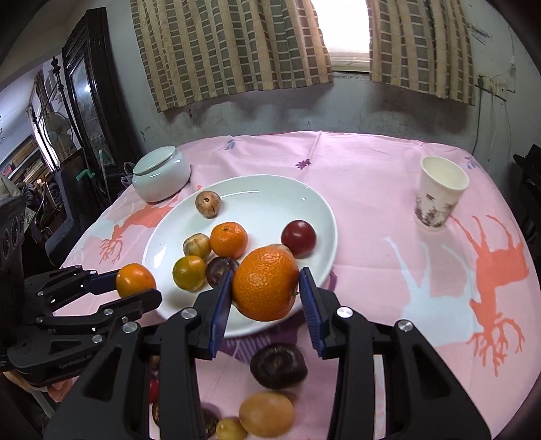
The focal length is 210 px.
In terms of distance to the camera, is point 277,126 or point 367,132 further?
point 277,126

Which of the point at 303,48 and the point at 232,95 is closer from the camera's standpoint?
the point at 303,48

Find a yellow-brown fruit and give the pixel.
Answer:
(266, 413)

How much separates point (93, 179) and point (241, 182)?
1.621 meters

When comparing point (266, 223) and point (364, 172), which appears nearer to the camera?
point (266, 223)

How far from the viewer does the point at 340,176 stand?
1.082 feet

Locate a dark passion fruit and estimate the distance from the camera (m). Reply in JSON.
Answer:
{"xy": [279, 365], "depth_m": 0.143}

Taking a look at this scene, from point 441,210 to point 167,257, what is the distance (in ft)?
1.212

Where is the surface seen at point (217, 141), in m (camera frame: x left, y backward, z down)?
(0.139, -0.535, -0.220)

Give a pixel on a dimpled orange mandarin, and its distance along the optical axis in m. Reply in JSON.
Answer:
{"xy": [265, 282], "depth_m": 0.102}

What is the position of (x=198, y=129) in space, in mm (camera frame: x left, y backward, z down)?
(391, -1047, -518)

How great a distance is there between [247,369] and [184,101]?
106.6 cm

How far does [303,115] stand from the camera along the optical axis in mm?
852

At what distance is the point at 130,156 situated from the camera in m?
1.174

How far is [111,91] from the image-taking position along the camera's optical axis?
852mm

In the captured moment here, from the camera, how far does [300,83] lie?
0.656 metres

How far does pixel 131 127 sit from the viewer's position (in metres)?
1.129

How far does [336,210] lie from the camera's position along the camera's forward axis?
0.284 m

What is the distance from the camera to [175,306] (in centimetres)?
20.6

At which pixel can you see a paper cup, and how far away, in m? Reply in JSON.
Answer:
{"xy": [439, 194], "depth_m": 0.178}

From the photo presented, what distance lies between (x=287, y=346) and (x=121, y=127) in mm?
1525
